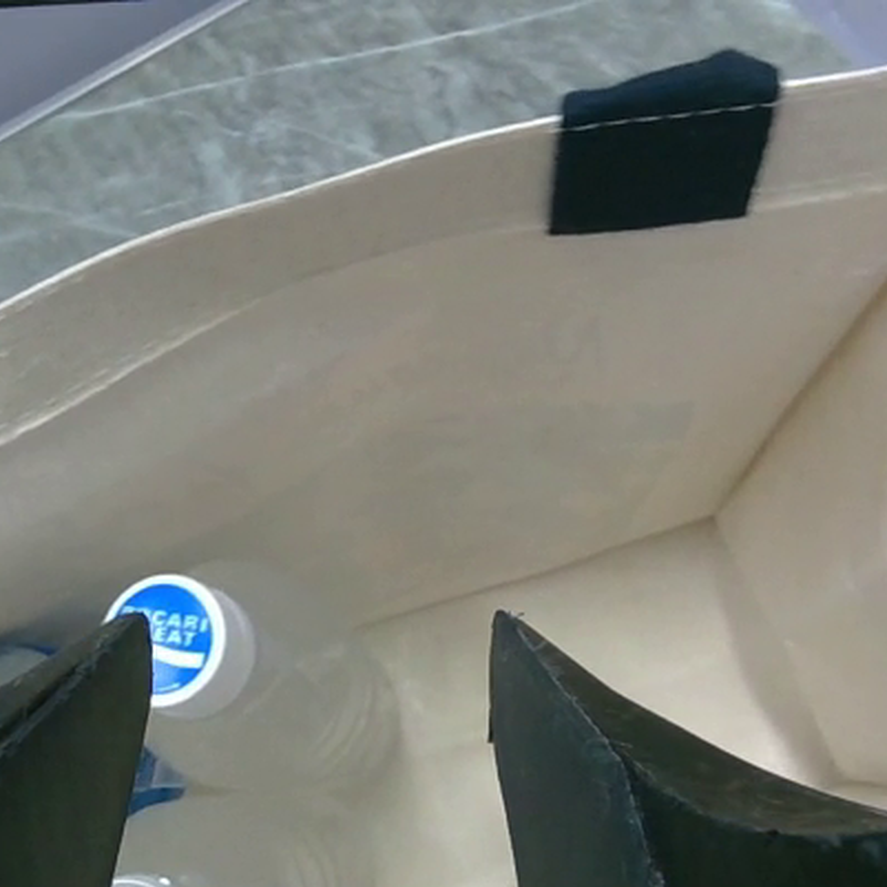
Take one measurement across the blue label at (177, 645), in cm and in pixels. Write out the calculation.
Real size ≈ 2.3 cm
Endpoints: (151, 586), (193, 681)
Apparent size = sqrt((193 - 151)^2 + (681 - 586)^2) = 104 px
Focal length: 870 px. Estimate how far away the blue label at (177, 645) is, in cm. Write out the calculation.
Distance from the camera = focal length * real size / apparent size = 870 * 2.3 / 104 = 19.2 cm
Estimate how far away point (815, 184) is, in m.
0.164
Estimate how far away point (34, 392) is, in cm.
17.4
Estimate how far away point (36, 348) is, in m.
0.168
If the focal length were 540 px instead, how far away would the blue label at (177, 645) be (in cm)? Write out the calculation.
Distance from the camera = focal length * real size / apparent size = 540 * 2.3 / 104 = 11.9 cm
